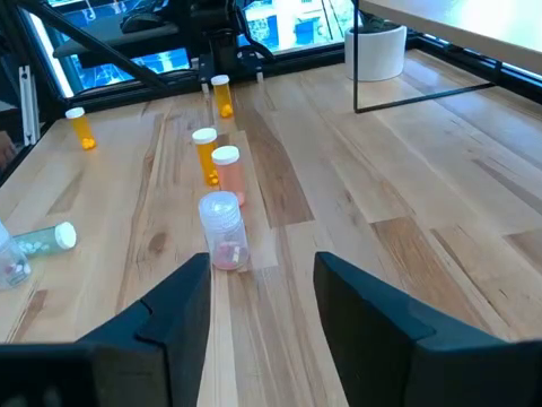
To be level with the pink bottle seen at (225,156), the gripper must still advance 24.4 cm.
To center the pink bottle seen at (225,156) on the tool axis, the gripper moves 2.0 cm to the left and 2.3 cm down.
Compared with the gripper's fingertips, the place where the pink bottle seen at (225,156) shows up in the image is higher.
